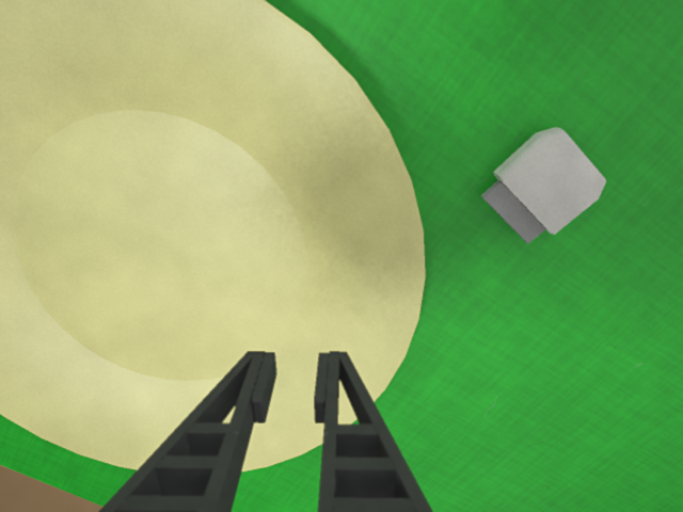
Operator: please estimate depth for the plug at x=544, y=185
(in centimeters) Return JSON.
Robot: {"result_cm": 15.4}
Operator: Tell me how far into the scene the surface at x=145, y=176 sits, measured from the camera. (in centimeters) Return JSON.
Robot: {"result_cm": 16.3}
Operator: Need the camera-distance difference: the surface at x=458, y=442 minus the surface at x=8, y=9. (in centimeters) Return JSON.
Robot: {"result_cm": 9.0}
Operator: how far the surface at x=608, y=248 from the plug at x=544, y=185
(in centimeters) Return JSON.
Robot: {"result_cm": 4.7}
